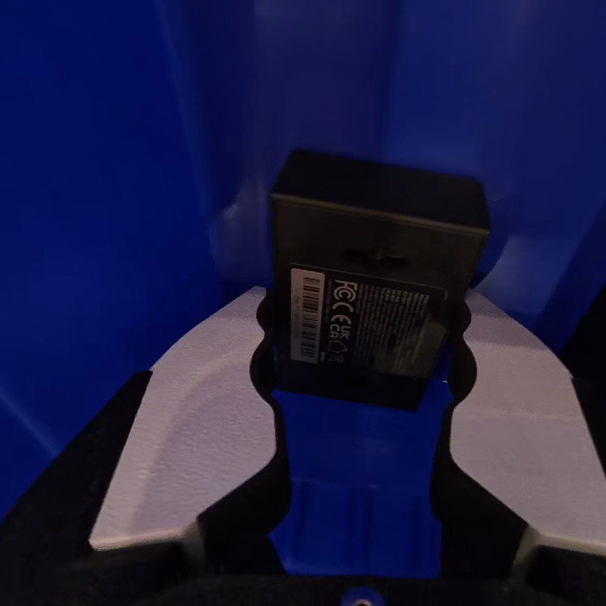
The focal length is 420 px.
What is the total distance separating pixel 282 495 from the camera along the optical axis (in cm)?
7.7

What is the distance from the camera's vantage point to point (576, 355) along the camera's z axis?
132 mm

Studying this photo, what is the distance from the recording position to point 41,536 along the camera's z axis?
2.59 inches

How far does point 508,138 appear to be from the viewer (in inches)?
4.06

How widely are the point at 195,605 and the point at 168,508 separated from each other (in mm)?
18

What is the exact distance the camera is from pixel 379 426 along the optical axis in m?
0.161

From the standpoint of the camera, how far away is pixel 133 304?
0.118m

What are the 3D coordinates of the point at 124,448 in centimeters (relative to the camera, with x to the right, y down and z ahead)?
(-3.0, 2.6, 7.8)

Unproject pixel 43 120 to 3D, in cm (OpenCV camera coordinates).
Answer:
(-4.4, -3.1, 8.3)

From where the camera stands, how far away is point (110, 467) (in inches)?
2.97

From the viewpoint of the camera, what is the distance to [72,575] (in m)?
0.060

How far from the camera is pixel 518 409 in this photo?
0.252 feet

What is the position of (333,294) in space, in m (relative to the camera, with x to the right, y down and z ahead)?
(0.010, -0.002, 0.117)
